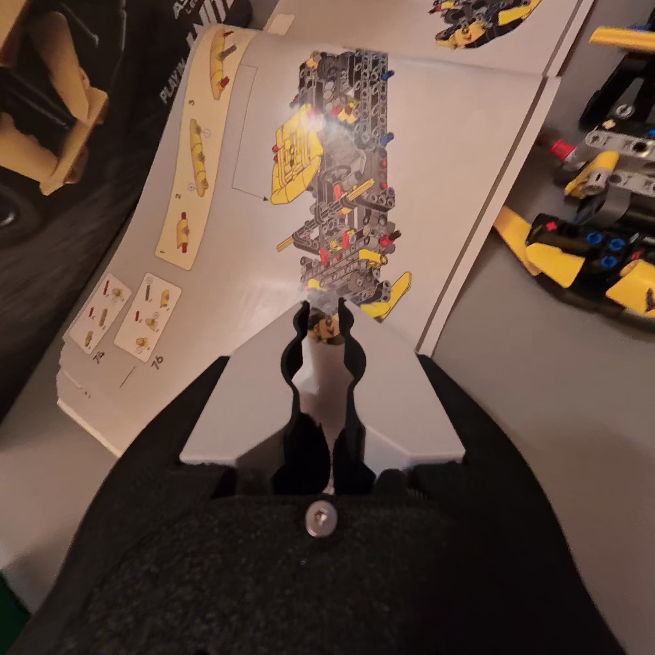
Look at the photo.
<question>What's the z-distance of the open instruction booklet at (248, 213) from the camera? Reply in plain English.</question>
<answer>Around 163 mm.</answer>
<question>The open instruction booklet at (248, 213) to the spot at (362, 442), how far? Reply in plain English.</question>
<answer>roughly 145 mm</answer>
<question>The spot at (143, 56) and the spot at (518, 147): which one is nearer to the camera? Reply in plain English.</question>
<answer>The spot at (518, 147).</answer>
